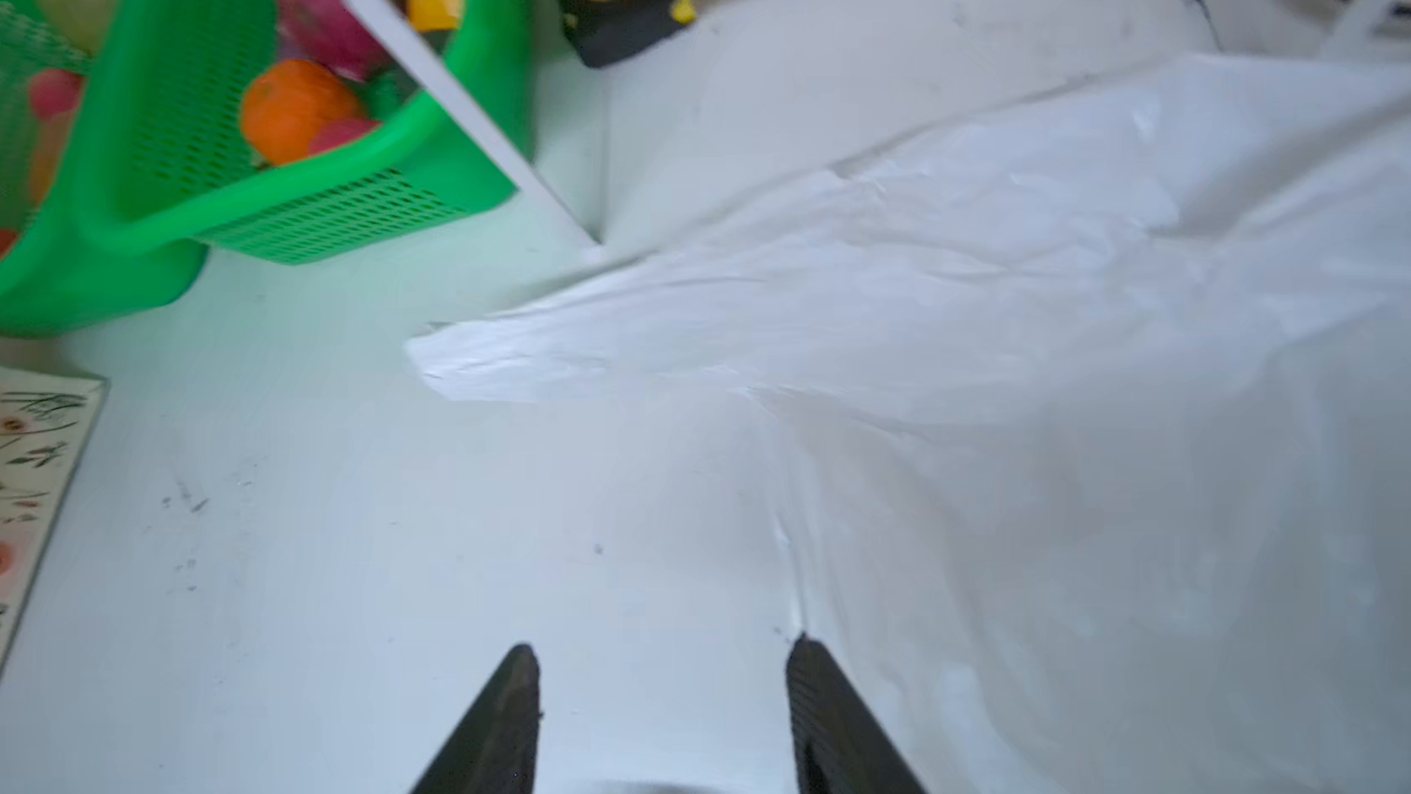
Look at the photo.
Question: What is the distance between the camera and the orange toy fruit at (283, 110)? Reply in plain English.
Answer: Around 33.9 cm.

